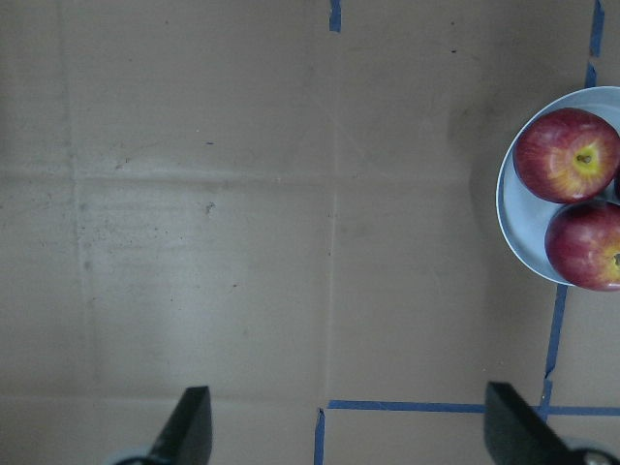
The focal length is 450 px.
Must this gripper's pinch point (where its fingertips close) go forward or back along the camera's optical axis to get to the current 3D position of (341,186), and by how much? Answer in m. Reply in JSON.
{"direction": "forward", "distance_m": 0.275}

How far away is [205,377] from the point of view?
1.559 feet

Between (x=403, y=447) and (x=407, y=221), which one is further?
(x=403, y=447)

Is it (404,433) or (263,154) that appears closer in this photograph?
(263,154)

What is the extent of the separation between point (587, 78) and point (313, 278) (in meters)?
0.317

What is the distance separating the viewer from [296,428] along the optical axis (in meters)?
0.486

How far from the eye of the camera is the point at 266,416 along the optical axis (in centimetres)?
48.3

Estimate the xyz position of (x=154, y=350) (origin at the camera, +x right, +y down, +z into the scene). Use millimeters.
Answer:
(-164, 121, 470)

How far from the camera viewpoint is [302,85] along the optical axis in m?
0.417

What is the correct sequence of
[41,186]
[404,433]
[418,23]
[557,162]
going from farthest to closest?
[404,433] → [41,186] → [418,23] → [557,162]

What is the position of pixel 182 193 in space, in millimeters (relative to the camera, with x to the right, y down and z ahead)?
(-125, -40, 439)

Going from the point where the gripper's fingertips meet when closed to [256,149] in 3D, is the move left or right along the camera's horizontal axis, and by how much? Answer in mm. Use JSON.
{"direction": "left", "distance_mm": 65}

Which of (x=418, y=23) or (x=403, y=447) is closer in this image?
(x=418, y=23)

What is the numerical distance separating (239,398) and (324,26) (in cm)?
38.1

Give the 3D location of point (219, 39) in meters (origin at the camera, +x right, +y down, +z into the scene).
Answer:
(-0.084, -0.178, 0.411)

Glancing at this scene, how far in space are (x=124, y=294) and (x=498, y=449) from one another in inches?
16.03

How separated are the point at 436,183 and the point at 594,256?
14.7 cm

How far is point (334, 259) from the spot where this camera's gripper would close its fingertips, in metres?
0.291

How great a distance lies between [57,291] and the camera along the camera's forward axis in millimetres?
459

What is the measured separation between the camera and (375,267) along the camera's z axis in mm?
450

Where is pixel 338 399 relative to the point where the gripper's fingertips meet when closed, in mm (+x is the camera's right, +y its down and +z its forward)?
(17, 118, 318)

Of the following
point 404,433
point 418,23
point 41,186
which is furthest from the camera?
point 404,433

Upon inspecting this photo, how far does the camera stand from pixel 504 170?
417mm

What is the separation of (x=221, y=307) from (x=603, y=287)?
352 millimetres

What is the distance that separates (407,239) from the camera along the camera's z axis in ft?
1.457

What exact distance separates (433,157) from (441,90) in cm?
6.1

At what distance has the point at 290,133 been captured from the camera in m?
0.426
